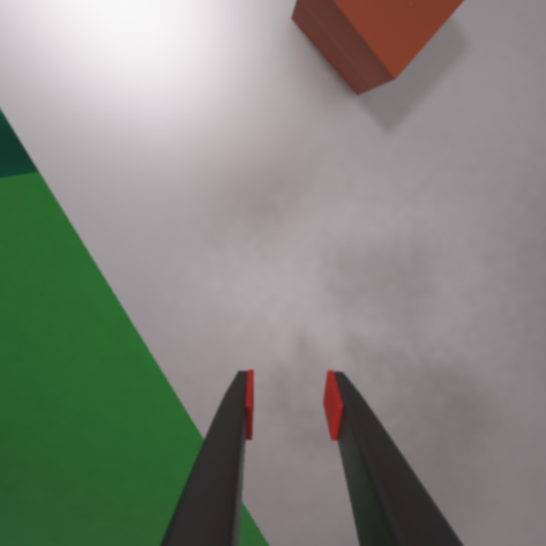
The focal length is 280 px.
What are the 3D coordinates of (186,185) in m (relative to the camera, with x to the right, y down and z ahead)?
(-0.044, -0.045, 0.140)

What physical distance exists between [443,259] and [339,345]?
8.4 cm

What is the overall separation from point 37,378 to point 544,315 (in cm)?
134.5

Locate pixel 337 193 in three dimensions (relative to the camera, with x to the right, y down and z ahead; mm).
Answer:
(34, -42, 146)

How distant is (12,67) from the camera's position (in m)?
0.115

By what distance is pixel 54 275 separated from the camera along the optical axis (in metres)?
0.828

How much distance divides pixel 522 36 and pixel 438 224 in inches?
3.38

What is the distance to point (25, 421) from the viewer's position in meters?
1.084

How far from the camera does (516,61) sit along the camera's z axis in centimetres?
12.5

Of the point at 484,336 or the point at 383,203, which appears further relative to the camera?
the point at 484,336

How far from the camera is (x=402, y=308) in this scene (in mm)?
181

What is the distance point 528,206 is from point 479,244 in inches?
1.19

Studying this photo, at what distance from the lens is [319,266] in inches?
6.45

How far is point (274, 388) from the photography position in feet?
0.672

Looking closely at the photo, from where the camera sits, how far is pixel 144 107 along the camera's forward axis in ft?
0.407
